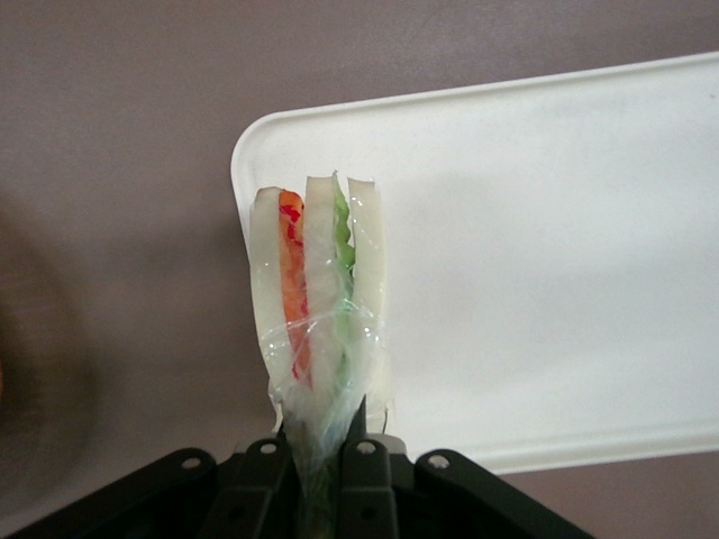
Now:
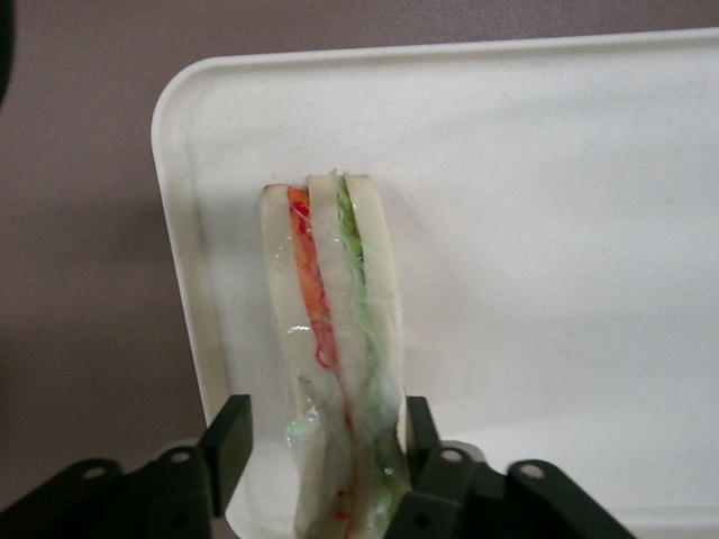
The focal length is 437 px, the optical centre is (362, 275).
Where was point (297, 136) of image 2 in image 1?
[334, 162]
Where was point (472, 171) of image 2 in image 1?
[463, 177]
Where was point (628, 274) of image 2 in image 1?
[586, 243]
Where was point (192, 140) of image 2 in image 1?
[258, 172]
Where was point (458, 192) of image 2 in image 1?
[454, 193]
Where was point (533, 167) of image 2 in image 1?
[507, 170]
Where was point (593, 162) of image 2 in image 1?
[551, 163]
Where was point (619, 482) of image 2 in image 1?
[599, 407]
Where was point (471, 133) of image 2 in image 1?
[460, 149]
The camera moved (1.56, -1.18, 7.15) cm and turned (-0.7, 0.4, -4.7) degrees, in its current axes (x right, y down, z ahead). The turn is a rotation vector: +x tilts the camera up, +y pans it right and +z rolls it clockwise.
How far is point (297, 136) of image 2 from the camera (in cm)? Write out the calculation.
In image 1: (334, 162)
Lens distortion: small
With the camera's turn undone = (334, 162) rotated by (0.7, -0.4, 4.7) degrees = (340, 154)
Shift in x = 340 − 297 = 43 px
Pixels from centre = 340 − 362 = -22 px
Depth = (focal length × move right − pixels from centre × move ahead) ÷ shift = (437 × 1.56 − (-22) × 7.15) ÷ 43 = (681.72 − (-157.3)) ÷ 43 = 839.02 ÷ 43 = 19.5 cm
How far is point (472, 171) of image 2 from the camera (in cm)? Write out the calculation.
In image 1: (463, 177)
Lens distortion: small
With the camera's turn undone = (463, 177) rotated by (0.7, -0.4, 4.7) degrees = (468, 180)
Shift in y = 180 − 171 = 9 px, too small to triangulate
Depth by eye ≈ 19.5 cm
